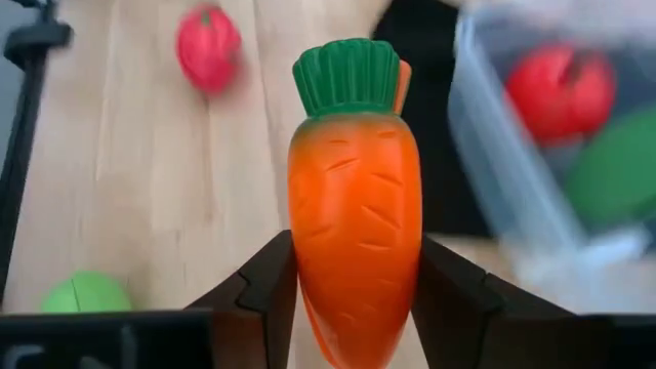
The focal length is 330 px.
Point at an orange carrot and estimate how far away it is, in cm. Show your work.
Pixel: (353, 205)
Opposite edges: (289, 203), (421, 203)
Size in the image = 421 - 289 = 132 px
Real size ~ 3.2 cm
Distance from the camera = focal length * real size / size in the image = 330 * 3.2 / 132 = 8.0 cm
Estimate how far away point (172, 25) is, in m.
0.312
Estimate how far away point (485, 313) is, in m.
0.062
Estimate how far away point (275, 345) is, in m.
0.069
